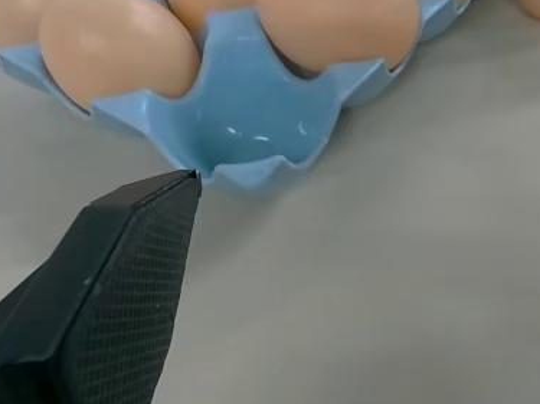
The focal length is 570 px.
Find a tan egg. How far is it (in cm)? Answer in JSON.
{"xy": [334, 3], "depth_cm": 15.0}
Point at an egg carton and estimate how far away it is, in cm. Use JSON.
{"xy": [252, 125], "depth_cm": 15.7}
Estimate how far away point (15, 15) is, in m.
0.162
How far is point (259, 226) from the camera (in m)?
0.152
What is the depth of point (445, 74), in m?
0.204
